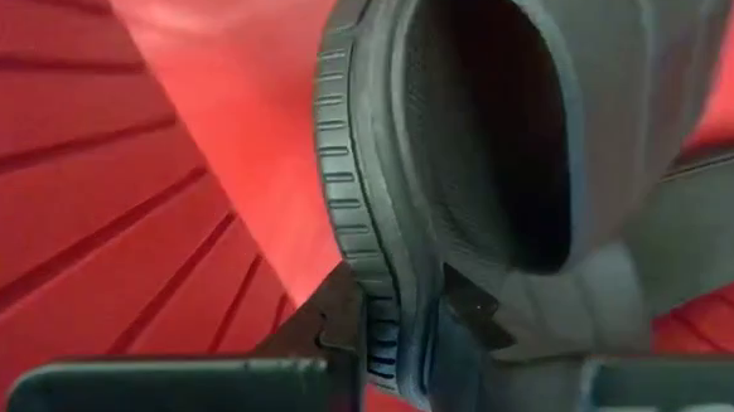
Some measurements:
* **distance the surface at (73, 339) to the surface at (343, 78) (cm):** 10.9
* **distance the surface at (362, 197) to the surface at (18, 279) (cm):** 10.1
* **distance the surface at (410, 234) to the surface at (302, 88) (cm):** 17.4
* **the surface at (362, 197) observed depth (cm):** 8.0
